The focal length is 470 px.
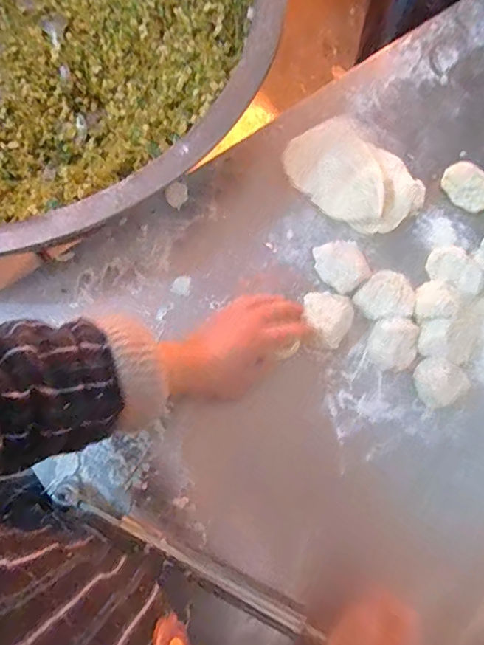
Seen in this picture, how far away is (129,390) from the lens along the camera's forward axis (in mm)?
370

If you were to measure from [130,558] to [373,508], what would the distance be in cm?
24.6

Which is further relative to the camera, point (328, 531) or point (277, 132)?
point (277, 132)

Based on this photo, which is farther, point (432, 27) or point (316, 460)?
point (432, 27)

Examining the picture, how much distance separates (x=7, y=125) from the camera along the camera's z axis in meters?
0.68

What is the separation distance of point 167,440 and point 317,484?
0.540 feet

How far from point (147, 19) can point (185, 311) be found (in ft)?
1.52

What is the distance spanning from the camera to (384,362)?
505mm

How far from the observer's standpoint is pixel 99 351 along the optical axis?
365mm

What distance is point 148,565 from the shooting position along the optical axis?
43.3 cm

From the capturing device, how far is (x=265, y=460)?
50.8 centimetres

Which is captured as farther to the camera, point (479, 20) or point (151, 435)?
point (479, 20)

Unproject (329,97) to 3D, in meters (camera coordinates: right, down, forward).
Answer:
(0.114, -0.292, 0.609)

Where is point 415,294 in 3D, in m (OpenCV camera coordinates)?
(0.196, -0.032, 0.530)

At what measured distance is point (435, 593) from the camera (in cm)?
47.0

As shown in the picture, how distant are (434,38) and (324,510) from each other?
0.63 metres

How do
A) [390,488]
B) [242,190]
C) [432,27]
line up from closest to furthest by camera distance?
[390,488] → [242,190] → [432,27]

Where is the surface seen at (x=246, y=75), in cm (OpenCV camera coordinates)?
(0.5, -26.9, 51.0)

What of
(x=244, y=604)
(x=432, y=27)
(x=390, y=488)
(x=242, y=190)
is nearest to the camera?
(x=244, y=604)

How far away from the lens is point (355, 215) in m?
0.56

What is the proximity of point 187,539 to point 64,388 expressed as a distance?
0.730 feet

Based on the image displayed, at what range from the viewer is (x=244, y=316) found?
479 mm

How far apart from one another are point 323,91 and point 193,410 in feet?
1.46
